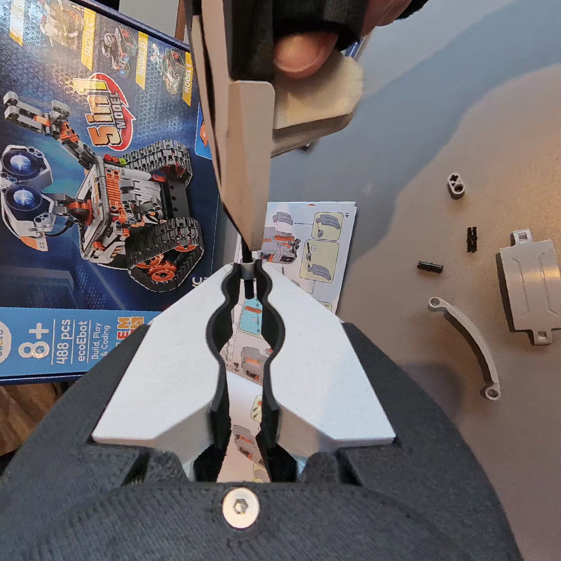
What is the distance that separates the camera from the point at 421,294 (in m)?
0.242

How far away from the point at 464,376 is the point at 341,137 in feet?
0.695

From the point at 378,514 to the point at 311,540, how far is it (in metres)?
0.012

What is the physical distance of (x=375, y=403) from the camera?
0.072 m

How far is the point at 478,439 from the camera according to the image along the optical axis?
0.716ft

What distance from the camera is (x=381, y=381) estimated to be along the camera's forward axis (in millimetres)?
78

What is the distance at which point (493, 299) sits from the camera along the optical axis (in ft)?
0.721

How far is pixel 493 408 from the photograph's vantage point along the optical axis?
8.50 inches

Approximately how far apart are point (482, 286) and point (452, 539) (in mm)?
206

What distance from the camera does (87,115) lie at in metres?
0.249

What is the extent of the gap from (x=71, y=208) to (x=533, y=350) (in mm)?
353

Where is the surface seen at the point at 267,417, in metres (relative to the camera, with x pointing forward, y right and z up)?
(0.075, -0.004, -0.034)

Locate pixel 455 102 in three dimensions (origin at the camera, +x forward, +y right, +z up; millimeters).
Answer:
(238, 120, 124)

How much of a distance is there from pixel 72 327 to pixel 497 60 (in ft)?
1.233

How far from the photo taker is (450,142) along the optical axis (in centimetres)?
23.8

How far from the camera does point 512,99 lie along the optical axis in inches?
8.71

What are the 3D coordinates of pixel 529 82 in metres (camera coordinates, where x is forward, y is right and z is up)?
(0.217, 0.153, 0.123)
